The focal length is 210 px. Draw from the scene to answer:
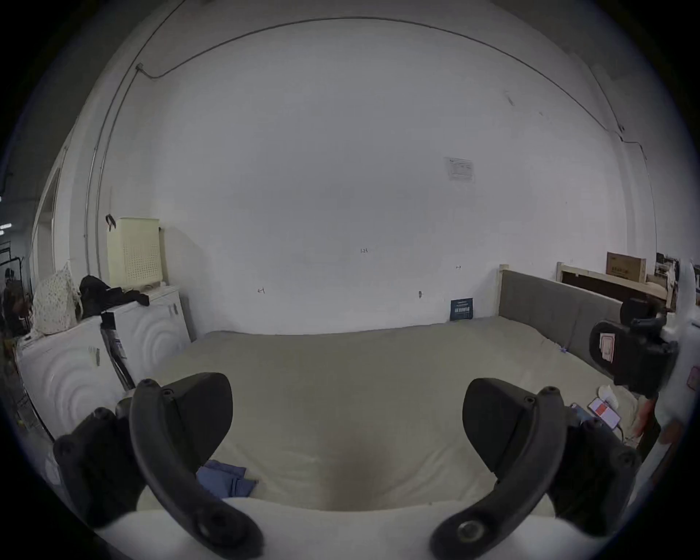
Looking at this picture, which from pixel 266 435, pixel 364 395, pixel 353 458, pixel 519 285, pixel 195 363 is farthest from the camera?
pixel 519 285

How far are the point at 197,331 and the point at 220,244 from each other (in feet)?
2.31

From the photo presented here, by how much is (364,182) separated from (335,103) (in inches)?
23.63

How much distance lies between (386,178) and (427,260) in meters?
0.55

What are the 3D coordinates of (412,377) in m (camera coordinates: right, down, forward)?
(0.236, 0.367, 0.711)

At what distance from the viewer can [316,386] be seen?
697 mm

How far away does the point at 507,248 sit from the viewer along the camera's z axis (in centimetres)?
118.9

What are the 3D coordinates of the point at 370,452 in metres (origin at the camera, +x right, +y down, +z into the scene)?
(0.051, 0.437, 0.407)

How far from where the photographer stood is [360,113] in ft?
3.34

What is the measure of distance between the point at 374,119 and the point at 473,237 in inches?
38.52

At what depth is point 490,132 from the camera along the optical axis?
1030 mm

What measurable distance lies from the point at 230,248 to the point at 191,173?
2.202 feet

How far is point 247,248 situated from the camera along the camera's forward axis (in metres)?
1.16

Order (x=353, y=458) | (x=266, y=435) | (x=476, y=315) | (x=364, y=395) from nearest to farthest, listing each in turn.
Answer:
1. (x=353, y=458)
2. (x=266, y=435)
3. (x=364, y=395)
4. (x=476, y=315)

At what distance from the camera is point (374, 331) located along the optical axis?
45.62 inches

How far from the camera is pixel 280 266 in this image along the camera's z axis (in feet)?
3.89

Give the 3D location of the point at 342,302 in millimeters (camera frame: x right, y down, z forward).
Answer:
(-49, 128, 1226)

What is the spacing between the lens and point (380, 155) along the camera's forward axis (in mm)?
1077

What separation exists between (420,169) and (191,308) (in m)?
1.83

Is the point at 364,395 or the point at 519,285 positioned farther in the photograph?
the point at 519,285

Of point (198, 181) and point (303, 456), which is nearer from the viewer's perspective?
point (303, 456)

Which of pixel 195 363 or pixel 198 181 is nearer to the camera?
pixel 195 363

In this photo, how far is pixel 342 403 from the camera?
60.4 centimetres
